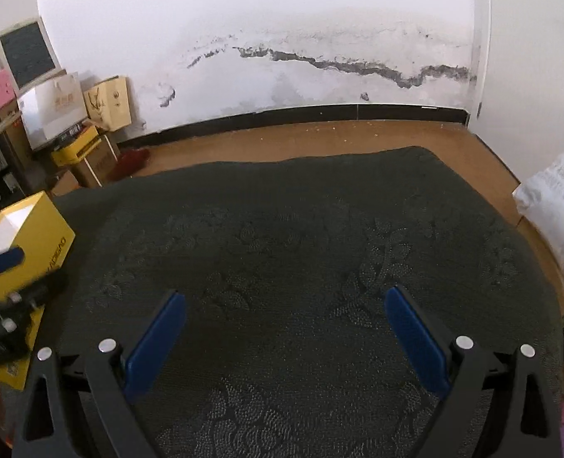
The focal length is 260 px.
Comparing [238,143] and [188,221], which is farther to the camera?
[238,143]

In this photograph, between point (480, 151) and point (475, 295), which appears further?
point (480, 151)

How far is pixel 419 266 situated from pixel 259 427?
220 mm

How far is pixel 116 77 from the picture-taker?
113.1cm

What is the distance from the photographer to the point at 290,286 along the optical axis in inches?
9.87

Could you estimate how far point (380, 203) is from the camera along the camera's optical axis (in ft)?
1.020

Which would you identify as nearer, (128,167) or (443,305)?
(443,305)

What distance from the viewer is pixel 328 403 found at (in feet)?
0.553

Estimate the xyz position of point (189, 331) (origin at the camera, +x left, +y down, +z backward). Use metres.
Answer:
(0.092, 0.102, -0.227)

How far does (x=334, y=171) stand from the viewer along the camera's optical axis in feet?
1.210

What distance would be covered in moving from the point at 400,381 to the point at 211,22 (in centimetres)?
158.0

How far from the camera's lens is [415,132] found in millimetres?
1286

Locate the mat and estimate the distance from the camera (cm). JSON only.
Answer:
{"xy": [307, 239], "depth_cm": 28.7}

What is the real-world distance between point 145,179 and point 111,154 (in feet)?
4.134

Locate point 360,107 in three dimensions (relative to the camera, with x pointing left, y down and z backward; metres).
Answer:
(-0.473, -0.732, -1.368)

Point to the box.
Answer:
(42, 239)

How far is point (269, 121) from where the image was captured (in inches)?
57.79

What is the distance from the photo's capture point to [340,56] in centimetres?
116.0

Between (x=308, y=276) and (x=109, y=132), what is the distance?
1635 millimetres
